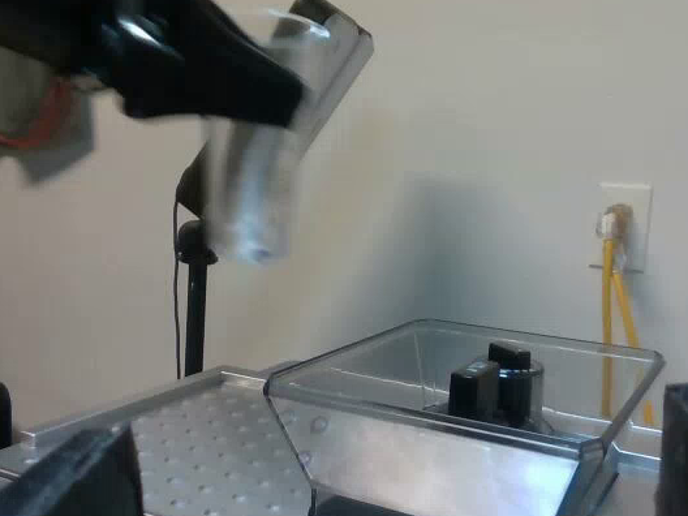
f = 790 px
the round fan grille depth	Round fan grille not found
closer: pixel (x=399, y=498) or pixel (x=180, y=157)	Pixel (x=399, y=498)
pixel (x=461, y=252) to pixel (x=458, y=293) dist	0.07 metres
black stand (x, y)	(x=193, y=301)
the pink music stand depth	Pink music stand not visible
